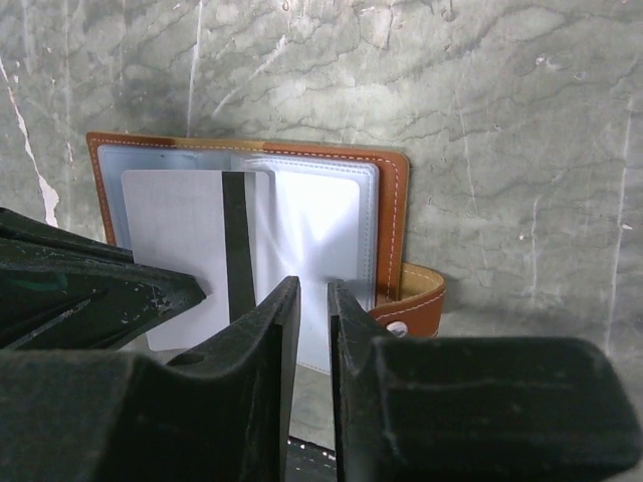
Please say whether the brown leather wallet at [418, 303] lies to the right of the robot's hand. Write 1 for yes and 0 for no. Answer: 1
